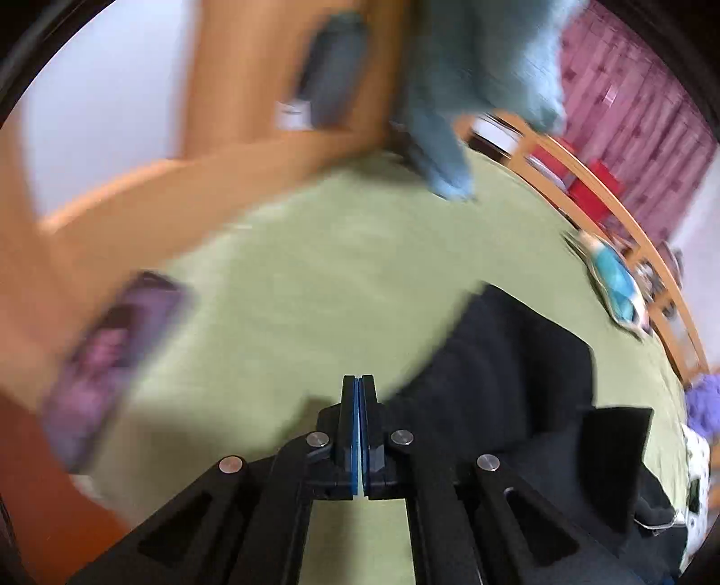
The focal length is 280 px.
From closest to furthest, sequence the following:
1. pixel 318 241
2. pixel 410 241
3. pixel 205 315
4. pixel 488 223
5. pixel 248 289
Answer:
pixel 205 315 → pixel 248 289 → pixel 318 241 → pixel 410 241 → pixel 488 223

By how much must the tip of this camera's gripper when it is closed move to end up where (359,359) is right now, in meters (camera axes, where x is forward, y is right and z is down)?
(0.054, 0.003, -0.004)

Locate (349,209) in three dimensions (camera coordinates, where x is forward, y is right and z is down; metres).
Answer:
(0.293, -0.007, -0.115)

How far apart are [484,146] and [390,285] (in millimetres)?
1690

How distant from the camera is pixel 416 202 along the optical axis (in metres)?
0.374

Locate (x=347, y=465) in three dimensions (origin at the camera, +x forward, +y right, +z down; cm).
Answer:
(7.1, -0.2, 4.4)

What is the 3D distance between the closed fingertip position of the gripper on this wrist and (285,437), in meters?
0.048

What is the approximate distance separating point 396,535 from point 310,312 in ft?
0.512

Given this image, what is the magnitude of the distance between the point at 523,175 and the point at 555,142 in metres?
0.199

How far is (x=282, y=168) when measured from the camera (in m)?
0.273

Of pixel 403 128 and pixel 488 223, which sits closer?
pixel 403 128

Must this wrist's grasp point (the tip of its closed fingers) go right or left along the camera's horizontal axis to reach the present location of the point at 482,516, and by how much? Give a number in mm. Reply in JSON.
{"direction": "right", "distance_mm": 31}

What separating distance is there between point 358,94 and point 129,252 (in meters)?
0.335

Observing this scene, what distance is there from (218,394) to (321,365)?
0.067 metres

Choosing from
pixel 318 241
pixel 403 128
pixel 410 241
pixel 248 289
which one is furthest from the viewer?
pixel 403 128

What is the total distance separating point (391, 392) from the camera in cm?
17.7

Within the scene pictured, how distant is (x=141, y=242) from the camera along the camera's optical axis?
0.165 metres

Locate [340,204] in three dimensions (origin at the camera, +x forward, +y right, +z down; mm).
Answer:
(292, -17, -121)

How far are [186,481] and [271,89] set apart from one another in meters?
0.297

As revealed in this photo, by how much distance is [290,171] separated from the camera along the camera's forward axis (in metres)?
0.285

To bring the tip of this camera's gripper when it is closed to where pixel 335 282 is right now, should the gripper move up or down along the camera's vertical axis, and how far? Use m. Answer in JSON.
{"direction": "up", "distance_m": 0.059}

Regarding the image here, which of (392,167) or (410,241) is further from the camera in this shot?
(392,167)

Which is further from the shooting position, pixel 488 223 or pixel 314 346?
pixel 488 223

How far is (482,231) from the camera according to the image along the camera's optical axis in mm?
414

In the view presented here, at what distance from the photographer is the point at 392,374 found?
0.188 m

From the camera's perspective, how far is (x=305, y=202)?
27.1cm

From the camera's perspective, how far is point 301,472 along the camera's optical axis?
0.208ft
